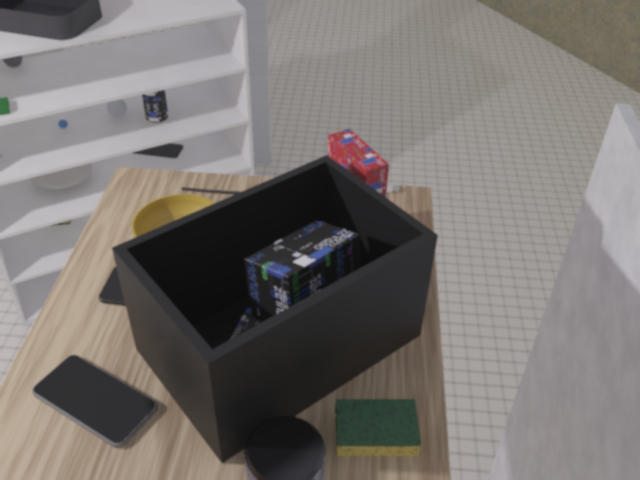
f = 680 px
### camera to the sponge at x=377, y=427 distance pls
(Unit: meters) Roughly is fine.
approximately 0.7 m

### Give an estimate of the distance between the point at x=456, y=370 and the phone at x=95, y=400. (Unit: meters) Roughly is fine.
approximately 1.3 m

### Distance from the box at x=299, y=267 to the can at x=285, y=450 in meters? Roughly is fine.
approximately 0.2 m

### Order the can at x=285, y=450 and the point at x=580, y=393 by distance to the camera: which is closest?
the can at x=285, y=450

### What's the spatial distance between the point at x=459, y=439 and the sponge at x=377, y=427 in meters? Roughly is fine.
approximately 1.1 m

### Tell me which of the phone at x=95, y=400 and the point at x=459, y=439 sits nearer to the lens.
the phone at x=95, y=400

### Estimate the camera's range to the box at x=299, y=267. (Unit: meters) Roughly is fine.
approximately 0.7 m

